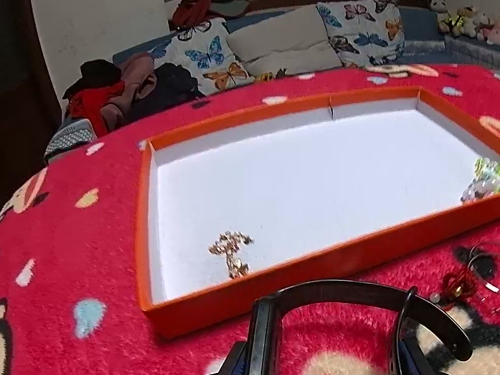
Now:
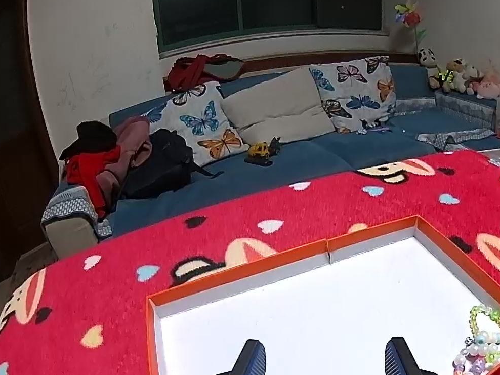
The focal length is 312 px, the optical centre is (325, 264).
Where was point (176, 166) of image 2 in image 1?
[181, 95]
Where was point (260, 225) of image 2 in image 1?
[264, 100]
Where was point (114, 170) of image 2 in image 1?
[118, 103]
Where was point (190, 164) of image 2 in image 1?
[195, 92]
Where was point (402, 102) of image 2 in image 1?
[410, 44]
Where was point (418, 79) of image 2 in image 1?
[428, 22]
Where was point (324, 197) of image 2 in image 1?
[328, 83]
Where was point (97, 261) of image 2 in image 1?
[99, 147]
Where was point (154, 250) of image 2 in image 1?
[157, 128]
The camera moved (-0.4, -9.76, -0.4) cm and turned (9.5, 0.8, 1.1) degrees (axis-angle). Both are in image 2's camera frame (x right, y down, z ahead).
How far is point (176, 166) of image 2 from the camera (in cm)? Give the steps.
Same point in image 1: (181, 95)
Lens distortion: too large to triangulate
Estimated depth ≈ 116.5 cm
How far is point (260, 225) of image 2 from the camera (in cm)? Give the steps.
Same point in image 1: (264, 100)
Lens distortion: too large to triangulate
Estimated depth ≈ 38.9 cm
